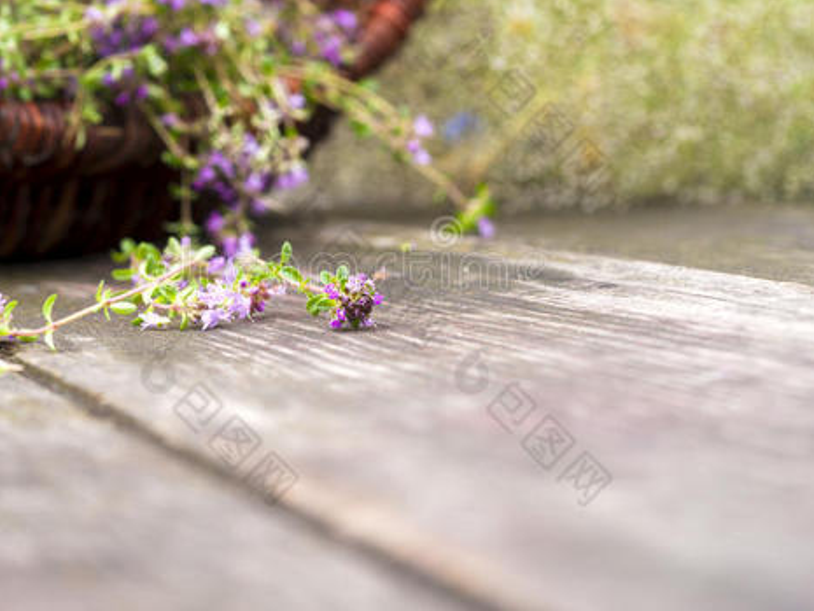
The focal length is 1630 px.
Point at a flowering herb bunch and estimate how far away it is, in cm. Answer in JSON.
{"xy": [168, 69], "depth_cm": 69.2}
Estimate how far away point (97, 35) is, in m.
0.68
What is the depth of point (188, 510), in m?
0.38
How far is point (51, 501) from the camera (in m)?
0.38
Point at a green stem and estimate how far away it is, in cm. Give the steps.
Pixel: (105, 303)
Edges: (9, 335), (196, 265)
Apparent span = √((196 − 9)² + (335 − 265)²) = 200 px
Physical span ≈ 6.5 cm
Distance from the camera = focal length × physical span / apparent span = 1630 × 6.5 / 200 = 53.0 cm
